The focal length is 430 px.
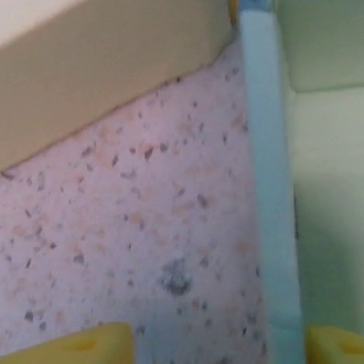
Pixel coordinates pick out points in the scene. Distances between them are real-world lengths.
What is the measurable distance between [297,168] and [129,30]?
50 mm

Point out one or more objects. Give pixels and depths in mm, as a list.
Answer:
- tan box [23, 113]: 97 mm

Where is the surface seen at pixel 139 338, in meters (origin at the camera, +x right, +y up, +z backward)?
(-0.010, -0.039, -0.106)

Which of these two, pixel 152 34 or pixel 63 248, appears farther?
pixel 63 248

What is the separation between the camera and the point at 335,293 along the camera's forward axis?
0.319 feet

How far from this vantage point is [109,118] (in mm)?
115

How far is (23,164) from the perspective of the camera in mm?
119

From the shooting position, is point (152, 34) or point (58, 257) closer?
point (152, 34)

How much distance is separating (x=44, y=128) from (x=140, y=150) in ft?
0.08

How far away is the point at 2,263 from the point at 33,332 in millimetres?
20

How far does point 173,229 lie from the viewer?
108 mm

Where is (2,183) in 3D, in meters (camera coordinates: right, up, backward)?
(-0.048, 0.000, -0.119)

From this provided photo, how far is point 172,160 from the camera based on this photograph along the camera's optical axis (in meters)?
0.11

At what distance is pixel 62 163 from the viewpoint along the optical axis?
0.381 ft

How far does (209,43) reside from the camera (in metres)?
0.10

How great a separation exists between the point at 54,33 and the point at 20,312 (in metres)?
0.07

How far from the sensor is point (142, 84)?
0.350 ft
